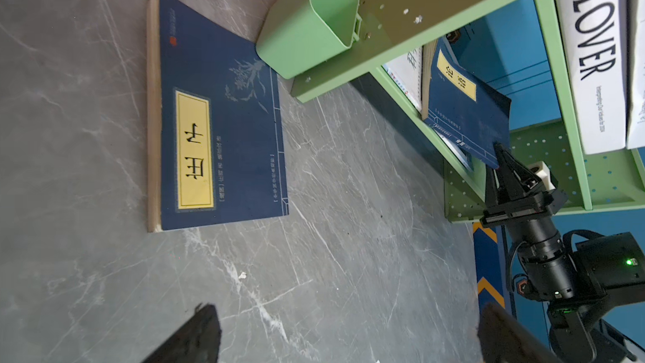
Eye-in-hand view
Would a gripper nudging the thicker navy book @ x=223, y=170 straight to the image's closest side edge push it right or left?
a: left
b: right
a: left

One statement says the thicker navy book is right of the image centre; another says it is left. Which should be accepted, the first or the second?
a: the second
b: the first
a: the second

